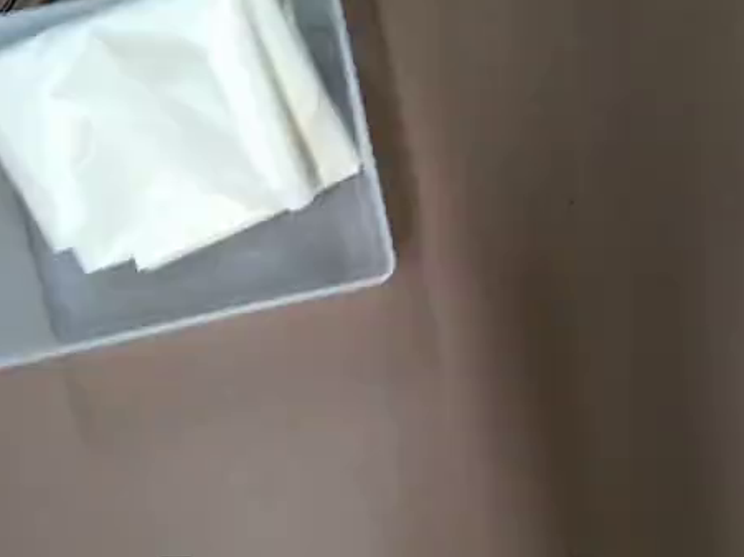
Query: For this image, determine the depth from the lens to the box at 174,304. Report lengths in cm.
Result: 57.2 centimeters
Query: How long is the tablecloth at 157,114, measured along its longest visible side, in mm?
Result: 255 millimeters
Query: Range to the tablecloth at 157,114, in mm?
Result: 483 millimeters
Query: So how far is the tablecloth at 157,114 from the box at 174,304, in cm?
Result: 16.4 centimeters
